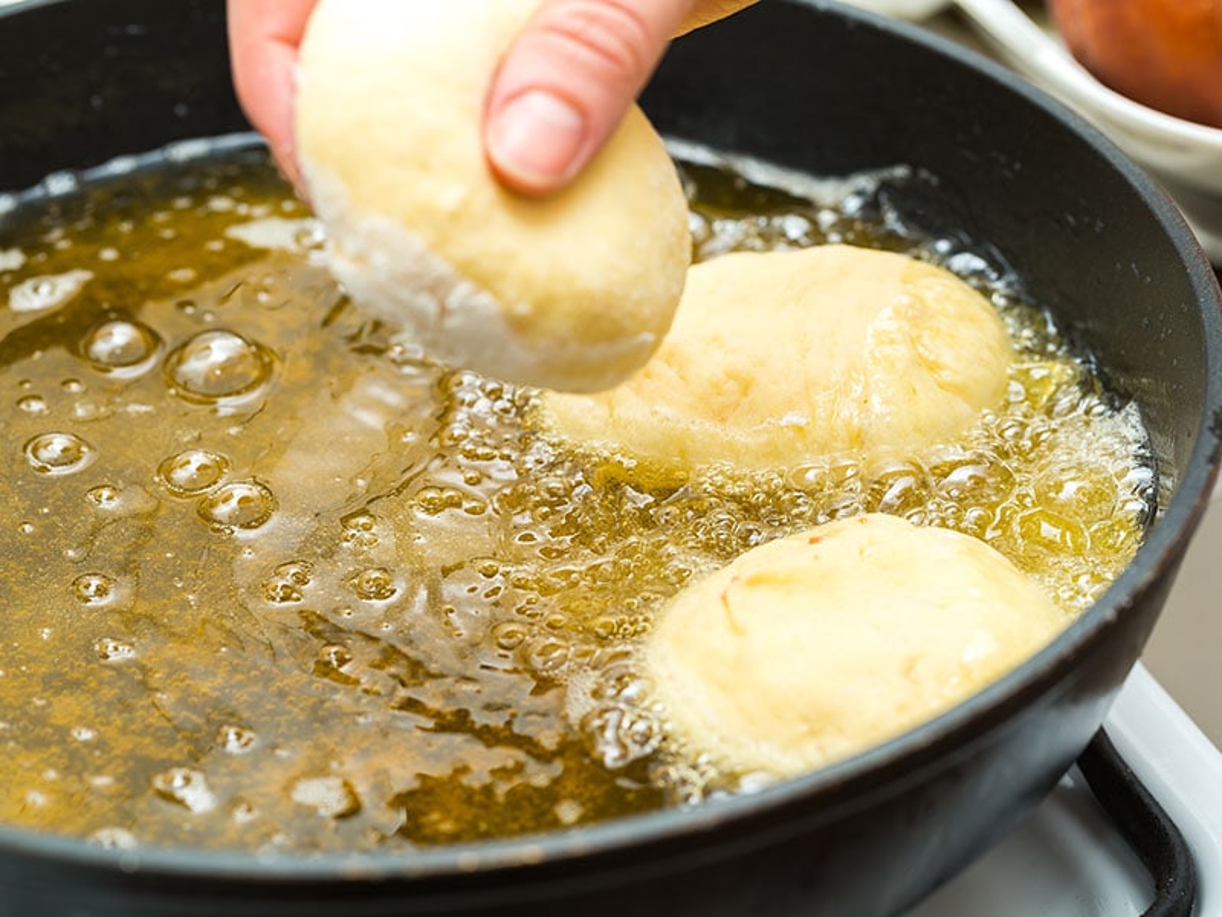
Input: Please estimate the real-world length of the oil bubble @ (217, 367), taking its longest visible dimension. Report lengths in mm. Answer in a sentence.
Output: The maximum extent of the oil bubble @ (217, 367) is roughly 21mm.
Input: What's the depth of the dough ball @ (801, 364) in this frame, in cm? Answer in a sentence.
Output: Measured from the camera, the dough ball @ (801, 364) is 43.3cm away.
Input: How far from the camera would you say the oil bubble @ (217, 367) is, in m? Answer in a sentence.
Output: Looking through the camera, the oil bubble @ (217, 367) is about 0.457m away.
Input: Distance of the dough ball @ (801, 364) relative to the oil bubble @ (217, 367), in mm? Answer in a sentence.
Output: distance from the oil bubble @ (217, 367) to the dough ball @ (801, 364) is roughly 115mm
